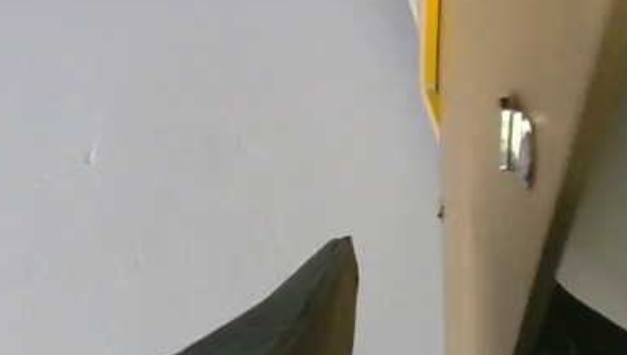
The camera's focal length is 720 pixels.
camera-to-surface at [223, 42] distance: 62.9cm
the surface at [87, 118] range from camera: 61.6cm
the surface at [184, 65] z-depth: 62.5cm
